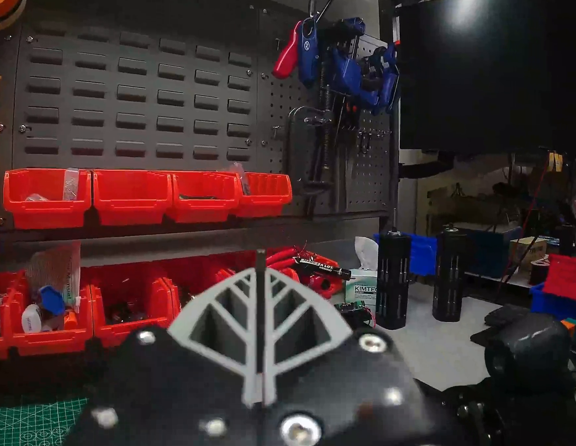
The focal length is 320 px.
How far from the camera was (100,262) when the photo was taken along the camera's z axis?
1.868 ft

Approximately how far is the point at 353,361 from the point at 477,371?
1.936 feet

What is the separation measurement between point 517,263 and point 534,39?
668 mm

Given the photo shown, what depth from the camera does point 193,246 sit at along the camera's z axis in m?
0.67

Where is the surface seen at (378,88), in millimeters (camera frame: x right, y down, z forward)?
(227, -323, 755)

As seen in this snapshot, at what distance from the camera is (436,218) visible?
48.79 inches

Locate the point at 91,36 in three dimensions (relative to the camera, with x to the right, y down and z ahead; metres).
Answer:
(-0.339, -0.319, 0.467)

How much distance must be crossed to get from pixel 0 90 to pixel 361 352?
2.033ft

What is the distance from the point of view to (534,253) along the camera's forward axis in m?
0.95

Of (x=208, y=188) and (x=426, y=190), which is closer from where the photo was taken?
(x=208, y=188)

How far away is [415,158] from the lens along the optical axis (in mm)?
1004

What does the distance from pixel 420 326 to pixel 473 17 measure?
686 millimetres

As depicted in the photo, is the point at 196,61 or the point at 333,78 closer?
the point at 196,61

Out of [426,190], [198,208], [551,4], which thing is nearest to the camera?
[198,208]

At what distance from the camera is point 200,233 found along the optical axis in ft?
2.20

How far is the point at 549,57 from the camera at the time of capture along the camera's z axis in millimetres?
548

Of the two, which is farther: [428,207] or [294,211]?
[428,207]

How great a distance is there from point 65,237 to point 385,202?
81.8 centimetres

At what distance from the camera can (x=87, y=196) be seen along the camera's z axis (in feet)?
1.23

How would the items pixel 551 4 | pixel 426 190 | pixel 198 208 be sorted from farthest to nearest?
pixel 426 190
pixel 551 4
pixel 198 208

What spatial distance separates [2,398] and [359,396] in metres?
0.55

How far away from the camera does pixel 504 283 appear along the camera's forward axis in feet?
3.11

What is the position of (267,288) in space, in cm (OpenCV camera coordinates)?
(-0.6, 2.2, 10.8)
